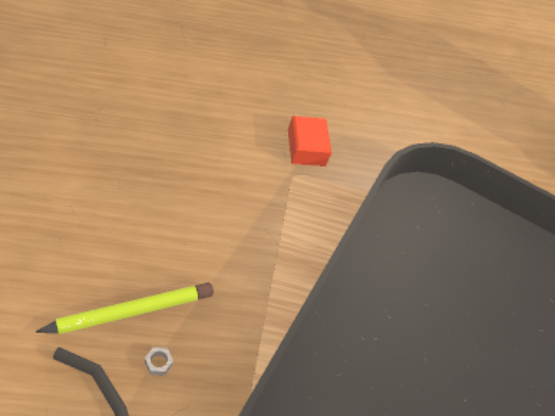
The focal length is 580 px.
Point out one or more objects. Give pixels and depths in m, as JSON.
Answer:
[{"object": "tray", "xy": [479, 389], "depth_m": 0.331}, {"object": "pen", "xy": [128, 309], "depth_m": 0.308}, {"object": "nut", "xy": [162, 353], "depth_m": 0.302}, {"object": "block", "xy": [309, 141], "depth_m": 0.395}]

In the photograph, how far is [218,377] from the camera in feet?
1.00

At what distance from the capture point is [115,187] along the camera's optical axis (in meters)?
0.36

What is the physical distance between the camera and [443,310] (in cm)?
35.6

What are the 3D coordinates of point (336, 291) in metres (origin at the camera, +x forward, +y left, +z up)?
(0.347, -0.035, -0.050)

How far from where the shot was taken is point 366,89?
46.5cm

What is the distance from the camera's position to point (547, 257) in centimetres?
39.9

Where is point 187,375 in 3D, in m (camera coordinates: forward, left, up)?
(0.302, 0.048, -0.088)

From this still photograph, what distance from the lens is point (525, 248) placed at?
399mm

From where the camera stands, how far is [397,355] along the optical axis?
1.090 feet

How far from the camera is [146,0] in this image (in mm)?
471
